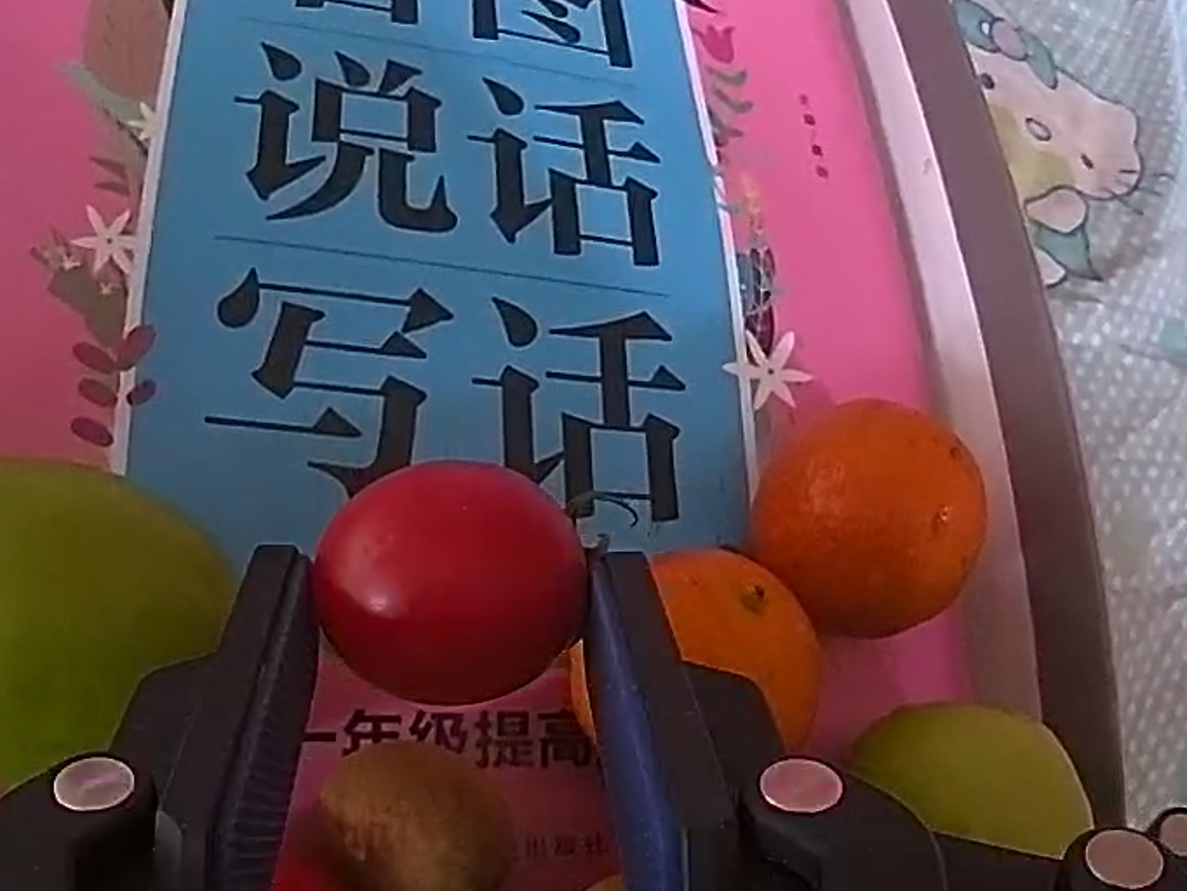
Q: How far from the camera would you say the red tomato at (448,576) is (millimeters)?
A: 110 mm.
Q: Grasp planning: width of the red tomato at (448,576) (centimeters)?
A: 3.0 cm.
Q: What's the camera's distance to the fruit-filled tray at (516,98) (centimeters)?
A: 21.3 cm.
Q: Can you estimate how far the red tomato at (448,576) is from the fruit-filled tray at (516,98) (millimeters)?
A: 125 mm.
